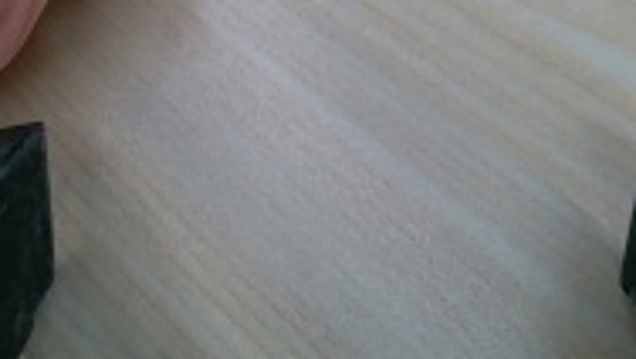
I want to know how far the spot at pixel column 292, row 282 is from the spot at pixel column 235, row 52. Use inches. -> 1.5 inches.
Estimate, in the real 3D scene, the distance from the spot at pixel column 201, row 18 to the spot at pixel column 248, row 248. Use inches. -> 1.6 inches.
Depth of the spot at pixel column 157, row 59 from the viewer, in inches? -> 4.6 inches.
Tell me the distance from the viewpoint to the spot at pixel column 235, row 52. Use inches. -> 4.7 inches.
How far is the spot at pixel column 292, row 282 from where the picture was taken, in inches? -> 4.1 inches.
What distance separates the spot at pixel column 576, row 215 from the camera, in inches? -> 4.4 inches.
Guess how far the spot at pixel column 201, row 18 is from the lens. Use inches. -> 4.7 inches.
